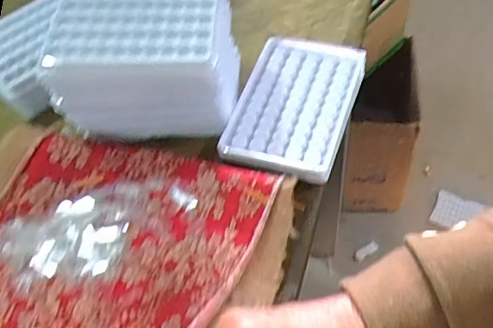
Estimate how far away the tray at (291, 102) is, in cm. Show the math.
Edge pixels: (314, 42), (270, 171)
Real size ≈ 11.6 cm
Size in pixels = sqrt((314 - 270)^2 + (171 - 42)^2) = 136 px
Focal length ≈ 490 px
Distance = focal length * real size / size in pixels = 490 * 11.6 / 136 = 41.8 cm
